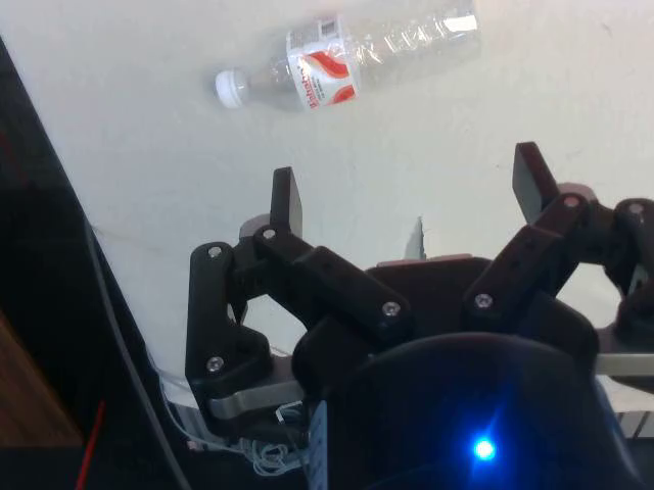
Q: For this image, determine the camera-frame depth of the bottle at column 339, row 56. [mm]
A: 504 mm
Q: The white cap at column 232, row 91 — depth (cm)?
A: 54.2 cm
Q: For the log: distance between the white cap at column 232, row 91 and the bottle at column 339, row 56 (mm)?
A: 102 mm
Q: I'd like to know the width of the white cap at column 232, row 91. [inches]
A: 1.0 in
